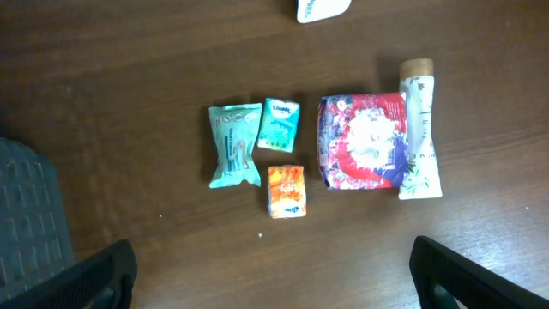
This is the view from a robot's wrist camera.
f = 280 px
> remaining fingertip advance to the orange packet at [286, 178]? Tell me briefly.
About 28.0 centimeters along the axis.
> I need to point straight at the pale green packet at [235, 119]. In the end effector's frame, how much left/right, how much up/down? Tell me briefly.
Go 5.7 centimeters left and 5.7 centimeters down.
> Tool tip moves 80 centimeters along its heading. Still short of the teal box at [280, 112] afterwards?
no
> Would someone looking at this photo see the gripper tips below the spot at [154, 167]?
Yes.
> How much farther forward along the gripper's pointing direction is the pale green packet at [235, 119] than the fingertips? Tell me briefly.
Looks like 30.7 centimeters.
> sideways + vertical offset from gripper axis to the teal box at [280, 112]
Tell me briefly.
You'd move 0.8 centimeters right and 5.3 centimeters down.
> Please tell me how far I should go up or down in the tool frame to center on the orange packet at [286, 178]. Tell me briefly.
Go 13.8 centimeters down.
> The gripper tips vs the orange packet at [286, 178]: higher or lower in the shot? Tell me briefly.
In the shot, the gripper tips appear lower than the orange packet at [286, 178].
